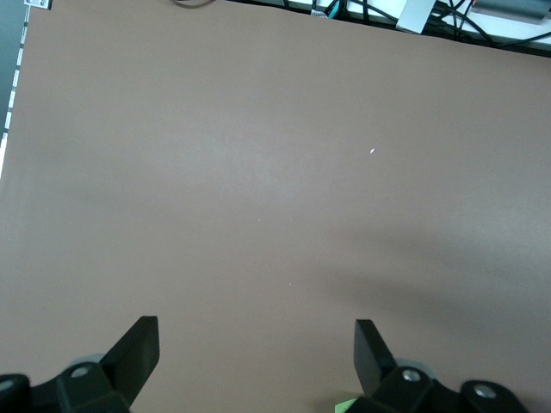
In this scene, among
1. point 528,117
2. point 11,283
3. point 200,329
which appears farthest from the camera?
point 11,283

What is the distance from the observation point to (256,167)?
1.789 feet

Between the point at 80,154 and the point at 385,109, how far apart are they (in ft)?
1.744

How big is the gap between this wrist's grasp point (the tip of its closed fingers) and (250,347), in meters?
0.428

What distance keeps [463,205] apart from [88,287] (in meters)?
0.650

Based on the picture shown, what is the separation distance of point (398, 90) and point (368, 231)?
0.716 feet

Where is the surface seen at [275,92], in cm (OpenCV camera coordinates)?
(-0.5, -19.0, 53.6)

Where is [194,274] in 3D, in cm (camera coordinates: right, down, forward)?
(-14.4, 10.9, 56.9)

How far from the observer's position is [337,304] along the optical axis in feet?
1.740

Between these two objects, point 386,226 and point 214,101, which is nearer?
point 386,226

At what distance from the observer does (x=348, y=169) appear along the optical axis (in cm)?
52.1

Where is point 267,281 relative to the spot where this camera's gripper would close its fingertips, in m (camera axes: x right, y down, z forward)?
(-0.008, 0.055, 0.384)

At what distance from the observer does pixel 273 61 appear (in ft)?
1.755

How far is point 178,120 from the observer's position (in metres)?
0.565

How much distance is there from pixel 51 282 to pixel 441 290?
681 millimetres

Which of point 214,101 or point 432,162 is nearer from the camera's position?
point 432,162

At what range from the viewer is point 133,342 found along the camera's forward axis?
0.126 meters

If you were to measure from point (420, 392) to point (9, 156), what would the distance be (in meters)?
0.776

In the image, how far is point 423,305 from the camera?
508mm

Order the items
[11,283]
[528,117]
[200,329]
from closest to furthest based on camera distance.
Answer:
[528,117] < [200,329] < [11,283]

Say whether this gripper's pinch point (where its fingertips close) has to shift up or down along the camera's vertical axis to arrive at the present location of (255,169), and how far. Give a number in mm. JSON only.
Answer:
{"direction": "up", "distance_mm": 128}

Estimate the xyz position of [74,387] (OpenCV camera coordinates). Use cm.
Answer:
(-6.0, 5.2, 9.7)

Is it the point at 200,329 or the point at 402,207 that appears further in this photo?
the point at 200,329

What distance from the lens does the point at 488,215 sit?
0.488 m

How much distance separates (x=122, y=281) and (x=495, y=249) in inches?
24.07

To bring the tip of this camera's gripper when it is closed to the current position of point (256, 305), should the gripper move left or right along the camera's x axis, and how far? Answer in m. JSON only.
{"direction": "left", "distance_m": 0.026}

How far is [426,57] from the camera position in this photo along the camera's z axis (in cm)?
49.6
